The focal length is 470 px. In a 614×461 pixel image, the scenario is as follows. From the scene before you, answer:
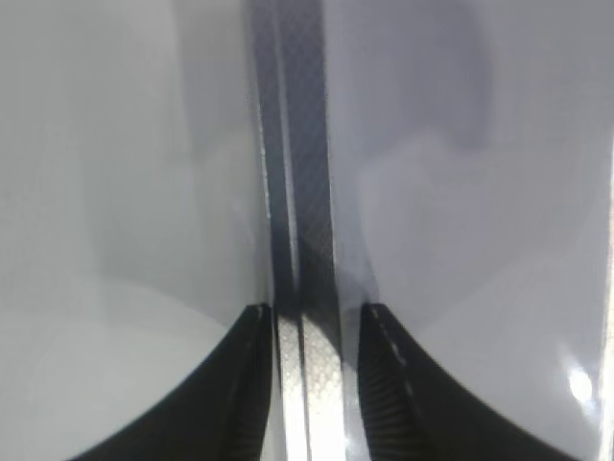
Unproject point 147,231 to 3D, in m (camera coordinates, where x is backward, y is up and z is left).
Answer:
(-0.133, -0.005, 0.045)

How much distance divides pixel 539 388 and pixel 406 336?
9.1cm

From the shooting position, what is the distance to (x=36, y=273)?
0.132 m

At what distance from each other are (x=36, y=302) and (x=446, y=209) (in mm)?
121

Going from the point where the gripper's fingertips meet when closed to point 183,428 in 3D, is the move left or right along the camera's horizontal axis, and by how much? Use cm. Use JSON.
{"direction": "left", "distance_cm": 2.0}

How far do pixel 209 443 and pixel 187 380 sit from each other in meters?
0.020

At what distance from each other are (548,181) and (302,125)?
0.079 m

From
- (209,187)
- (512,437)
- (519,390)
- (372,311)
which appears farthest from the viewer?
(519,390)

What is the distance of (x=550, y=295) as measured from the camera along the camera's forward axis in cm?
15.6

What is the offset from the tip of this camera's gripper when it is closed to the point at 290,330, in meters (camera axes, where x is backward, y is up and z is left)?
(-0.022, 0.001, 0.008)

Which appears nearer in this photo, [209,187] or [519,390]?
[209,187]

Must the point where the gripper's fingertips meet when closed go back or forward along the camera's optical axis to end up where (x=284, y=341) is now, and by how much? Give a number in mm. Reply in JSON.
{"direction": "forward", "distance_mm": 22}

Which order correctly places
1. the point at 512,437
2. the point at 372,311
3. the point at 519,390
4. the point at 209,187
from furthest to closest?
1. the point at 519,390
2. the point at 209,187
3. the point at 372,311
4. the point at 512,437

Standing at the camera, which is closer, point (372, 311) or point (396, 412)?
point (396, 412)

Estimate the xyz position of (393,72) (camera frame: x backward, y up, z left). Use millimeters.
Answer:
(-132, 40, -24)

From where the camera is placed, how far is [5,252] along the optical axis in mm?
129

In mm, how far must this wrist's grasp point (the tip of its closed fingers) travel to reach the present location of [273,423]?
42

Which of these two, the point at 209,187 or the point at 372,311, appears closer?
the point at 372,311

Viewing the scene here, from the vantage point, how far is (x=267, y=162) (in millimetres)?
133

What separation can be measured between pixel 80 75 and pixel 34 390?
88 millimetres

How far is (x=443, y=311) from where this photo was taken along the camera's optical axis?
14.9 centimetres

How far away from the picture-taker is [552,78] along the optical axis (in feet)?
0.459

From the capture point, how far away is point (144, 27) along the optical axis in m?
0.120

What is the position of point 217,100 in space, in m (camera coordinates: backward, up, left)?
(-0.127, 0.031, 0.024)

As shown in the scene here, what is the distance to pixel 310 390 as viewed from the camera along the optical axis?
0.474ft

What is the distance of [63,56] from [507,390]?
0.541ft

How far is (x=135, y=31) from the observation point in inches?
4.72
